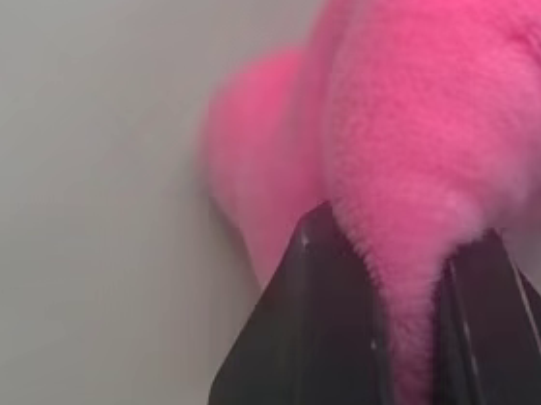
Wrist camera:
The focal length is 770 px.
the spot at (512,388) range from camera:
6.1 cm
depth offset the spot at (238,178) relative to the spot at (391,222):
5.1 cm
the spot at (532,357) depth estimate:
6.3 cm
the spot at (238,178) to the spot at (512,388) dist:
6.8 cm
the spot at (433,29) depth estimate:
7.5 cm
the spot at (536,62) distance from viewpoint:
7.4 cm
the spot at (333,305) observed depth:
6.5 cm
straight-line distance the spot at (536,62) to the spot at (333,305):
3.2 cm
